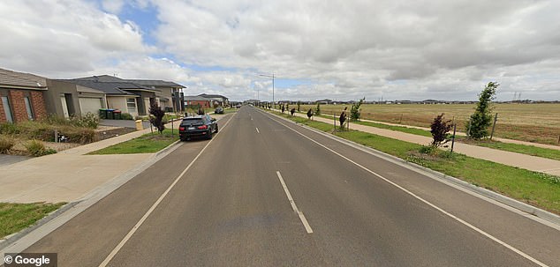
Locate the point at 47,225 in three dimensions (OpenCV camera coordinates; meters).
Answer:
(-4.45, 1.75, 4.00)

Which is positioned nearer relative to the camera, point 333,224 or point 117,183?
point 333,224

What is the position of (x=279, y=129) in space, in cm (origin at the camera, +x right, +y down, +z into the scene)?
(-4, -33, 1942)

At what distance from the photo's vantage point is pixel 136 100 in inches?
1164

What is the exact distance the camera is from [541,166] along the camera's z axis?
24.4 feet

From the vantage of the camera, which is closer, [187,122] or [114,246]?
[114,246]

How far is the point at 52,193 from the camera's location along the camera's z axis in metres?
5.27

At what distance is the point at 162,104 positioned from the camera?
44656 mm

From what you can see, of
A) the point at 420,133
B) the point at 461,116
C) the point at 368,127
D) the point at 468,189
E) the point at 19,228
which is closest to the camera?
the point at 19,228

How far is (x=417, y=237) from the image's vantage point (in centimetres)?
363

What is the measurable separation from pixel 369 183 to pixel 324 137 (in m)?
9.15

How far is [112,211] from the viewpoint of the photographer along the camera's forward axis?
4.57 metres

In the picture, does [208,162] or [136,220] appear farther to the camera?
[208,162]

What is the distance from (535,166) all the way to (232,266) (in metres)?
10.8

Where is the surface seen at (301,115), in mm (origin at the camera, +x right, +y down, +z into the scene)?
(4321, -3528, 41781)

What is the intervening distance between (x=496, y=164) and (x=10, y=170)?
17133 millimetres

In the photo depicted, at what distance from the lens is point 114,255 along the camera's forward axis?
3180 millimetres

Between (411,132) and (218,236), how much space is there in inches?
689

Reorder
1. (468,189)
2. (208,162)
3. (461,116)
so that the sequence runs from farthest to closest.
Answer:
(461,116) → (208,162) → (468,189)

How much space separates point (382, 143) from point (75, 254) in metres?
12.7

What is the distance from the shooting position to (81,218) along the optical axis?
14.0 ft

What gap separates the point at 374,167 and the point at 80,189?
9.10m

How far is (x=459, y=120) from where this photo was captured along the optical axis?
31828 mm
